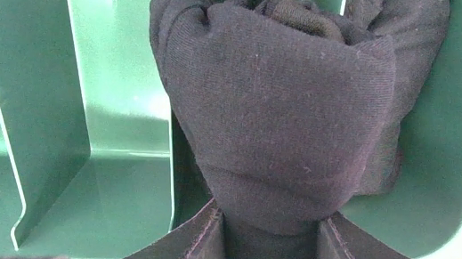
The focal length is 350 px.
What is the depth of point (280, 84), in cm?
8.8
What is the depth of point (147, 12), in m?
0.172
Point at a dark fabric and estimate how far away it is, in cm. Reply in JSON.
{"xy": [280, 107], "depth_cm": 9.0}
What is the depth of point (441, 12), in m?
0.142
